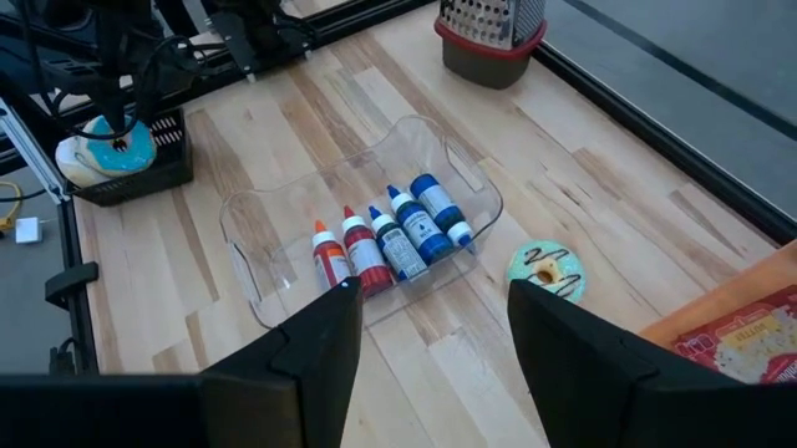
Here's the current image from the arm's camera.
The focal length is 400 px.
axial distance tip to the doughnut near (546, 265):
30.0 cm
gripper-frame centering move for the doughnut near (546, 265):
14.8 cm to the right / 13.9 cm down
